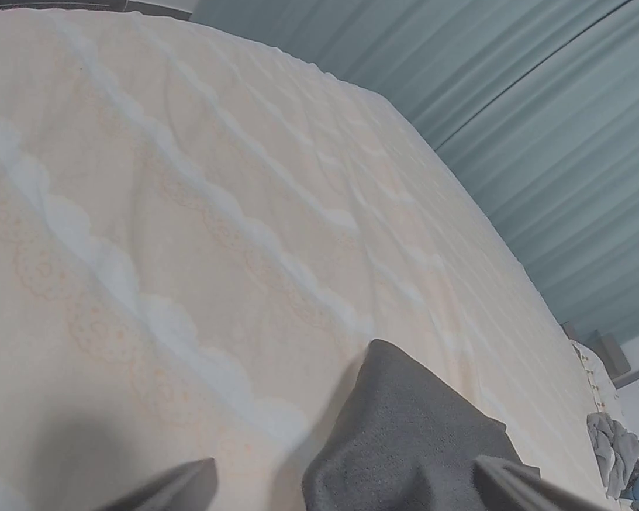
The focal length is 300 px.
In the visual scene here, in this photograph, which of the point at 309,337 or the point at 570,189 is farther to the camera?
the point at 570,189

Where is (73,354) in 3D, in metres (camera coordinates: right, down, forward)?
(-0.073, 0.025, 0.072)

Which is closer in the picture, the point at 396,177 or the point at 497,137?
the point at 396,177

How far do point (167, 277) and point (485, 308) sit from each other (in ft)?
1.230

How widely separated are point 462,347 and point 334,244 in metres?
0.142

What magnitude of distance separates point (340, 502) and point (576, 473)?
0.511 metres

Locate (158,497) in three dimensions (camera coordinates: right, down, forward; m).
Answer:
(-0.042, 0.057, 0.055)

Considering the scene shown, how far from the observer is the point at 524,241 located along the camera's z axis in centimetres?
138.6

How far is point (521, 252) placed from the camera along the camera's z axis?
4.632 ft

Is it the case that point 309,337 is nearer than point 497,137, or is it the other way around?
point 309,337

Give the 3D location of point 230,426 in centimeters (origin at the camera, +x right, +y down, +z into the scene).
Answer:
(-3.0, 5.4, 8.6)

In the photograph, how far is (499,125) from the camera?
1.241 metres

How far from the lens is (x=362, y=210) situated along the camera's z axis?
0.262 m

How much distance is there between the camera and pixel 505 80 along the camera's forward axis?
1154 mm

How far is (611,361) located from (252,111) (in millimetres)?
2118

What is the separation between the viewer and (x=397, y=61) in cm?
131.1

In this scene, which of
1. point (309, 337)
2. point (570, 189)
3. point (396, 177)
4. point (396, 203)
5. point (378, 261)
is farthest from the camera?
point (570, 189)

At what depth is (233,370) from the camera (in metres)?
0.101

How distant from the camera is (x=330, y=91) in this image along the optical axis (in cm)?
49.8

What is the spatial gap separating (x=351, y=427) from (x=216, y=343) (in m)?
0.059

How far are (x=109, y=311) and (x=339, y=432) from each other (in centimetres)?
9.0

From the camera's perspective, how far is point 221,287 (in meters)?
0.122

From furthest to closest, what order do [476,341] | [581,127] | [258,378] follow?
[581,127], [476,341], [258,378]
